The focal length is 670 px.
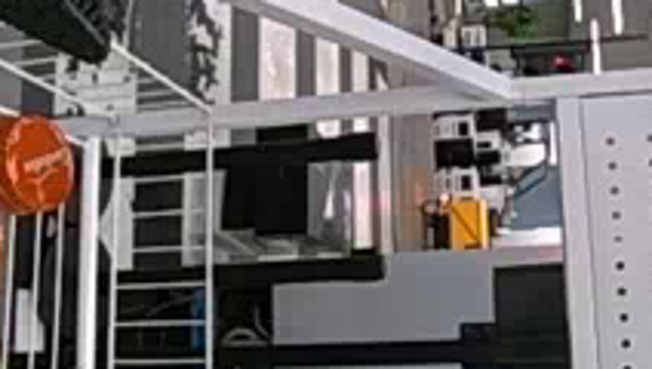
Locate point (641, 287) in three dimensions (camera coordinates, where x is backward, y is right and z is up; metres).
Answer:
(-0.390, 0.193, -0.063)

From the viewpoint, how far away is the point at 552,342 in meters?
1.226

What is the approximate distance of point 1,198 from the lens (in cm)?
25.9

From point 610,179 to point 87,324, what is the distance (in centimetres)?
37.2

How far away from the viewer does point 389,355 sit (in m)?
1.298

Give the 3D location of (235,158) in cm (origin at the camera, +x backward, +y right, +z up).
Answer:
(-171.9, -22.5, 6.3)

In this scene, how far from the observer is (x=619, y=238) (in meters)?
0.400

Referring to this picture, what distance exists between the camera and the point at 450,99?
0.450m

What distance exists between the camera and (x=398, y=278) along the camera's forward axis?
6.931ft

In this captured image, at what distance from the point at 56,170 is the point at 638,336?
1.084 ft

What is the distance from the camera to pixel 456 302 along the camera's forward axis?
80.25 inches

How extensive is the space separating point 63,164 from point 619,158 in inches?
12.59

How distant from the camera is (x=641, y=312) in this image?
38.7 cm

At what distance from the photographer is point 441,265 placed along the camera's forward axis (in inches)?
81.80

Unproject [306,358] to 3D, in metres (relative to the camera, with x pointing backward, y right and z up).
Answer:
(-1.348, -0.039, -0.357)
